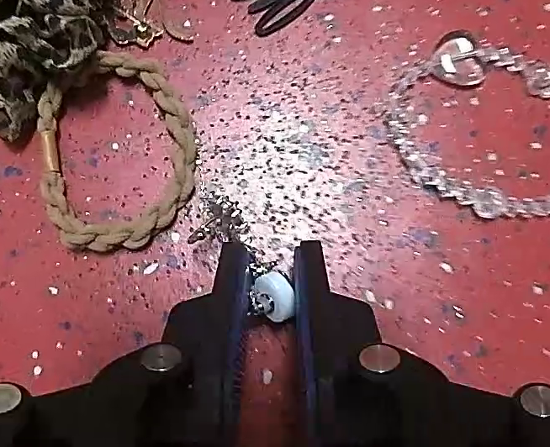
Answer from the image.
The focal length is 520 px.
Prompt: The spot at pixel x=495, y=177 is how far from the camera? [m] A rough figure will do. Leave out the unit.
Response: 0.15

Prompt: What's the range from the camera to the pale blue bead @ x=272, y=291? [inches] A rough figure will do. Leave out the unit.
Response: 5

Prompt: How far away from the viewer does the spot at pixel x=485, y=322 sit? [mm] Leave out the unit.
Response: 142

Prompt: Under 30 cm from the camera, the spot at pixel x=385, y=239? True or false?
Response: true

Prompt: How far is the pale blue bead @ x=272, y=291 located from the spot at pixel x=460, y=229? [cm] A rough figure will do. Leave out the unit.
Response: 6

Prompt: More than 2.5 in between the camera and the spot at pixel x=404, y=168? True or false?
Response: true

